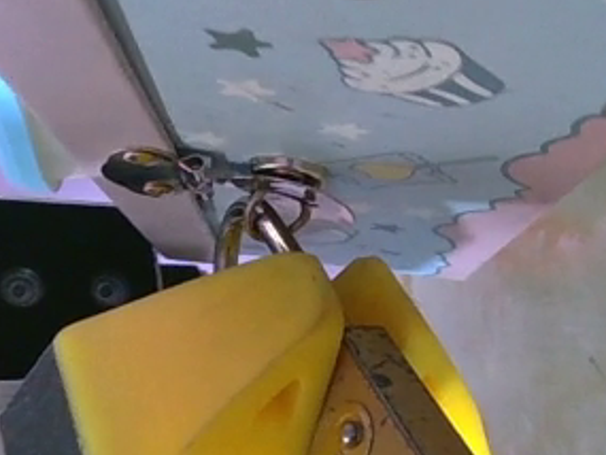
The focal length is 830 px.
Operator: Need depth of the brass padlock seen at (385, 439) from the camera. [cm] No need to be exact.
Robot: 9 cm
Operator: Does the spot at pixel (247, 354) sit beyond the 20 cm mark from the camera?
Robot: no
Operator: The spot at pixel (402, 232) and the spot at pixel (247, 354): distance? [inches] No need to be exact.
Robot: 2 in
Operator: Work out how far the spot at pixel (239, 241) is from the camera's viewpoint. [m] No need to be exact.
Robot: 0.15 m
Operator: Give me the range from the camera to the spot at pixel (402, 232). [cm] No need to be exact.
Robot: 15 cm
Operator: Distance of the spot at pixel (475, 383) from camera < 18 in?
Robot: yes
